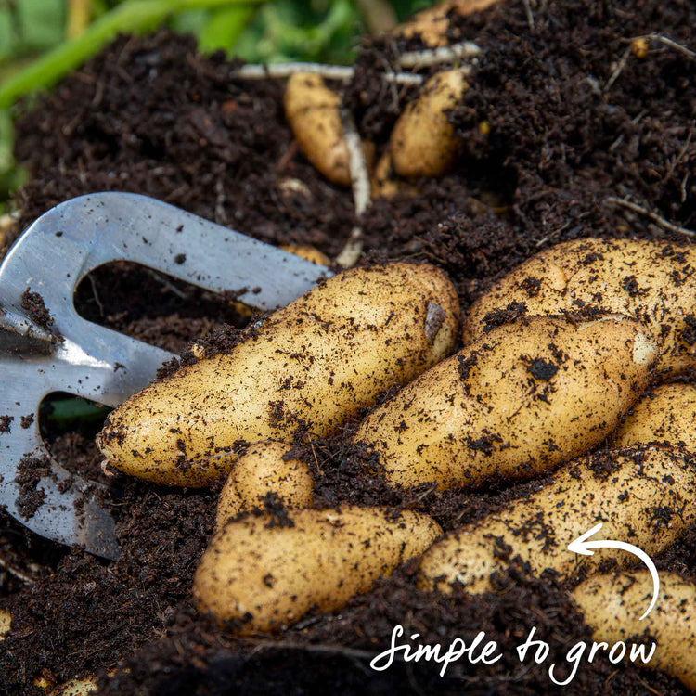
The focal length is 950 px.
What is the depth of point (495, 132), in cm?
25.9
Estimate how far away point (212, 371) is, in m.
0.23
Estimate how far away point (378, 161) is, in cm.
30.0
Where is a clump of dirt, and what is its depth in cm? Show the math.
Pixel: (36, 308)
Endpoints: (24, 290), (49, 328)
Size in pixels = sqrt((49 - 24)^2 + (328 - 290)^2) = 45 px
Actual size: about 1.1 cm
Depth = focal length * actual size / size in pixels = 950 * 1.1 / 45 = 23.2 cm
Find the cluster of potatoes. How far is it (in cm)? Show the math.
Pixel: (406, 142)
Endpoints: (290, 127), (456, 136)
Size in pixels = sqrt((456 - 290)^2 + (136 - 127)^2) = 166 px
Actual size: about 5.0 cm
Depth = focal length * actual size / size in pixels = 950 * 5.0 / 166 = 28.6 cm
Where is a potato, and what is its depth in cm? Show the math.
Pixel: (287, 375)
Endpoints: (109, 461), (454, 291)
Size in pixels = sqrt((454 - 109)^2 + (461 - 291)^2) = 385 px
Actual size: about 9.1 cm
Depth = focal length * actual size / size in pixels = 950 * 9.1 / 385 = 22.5 cm
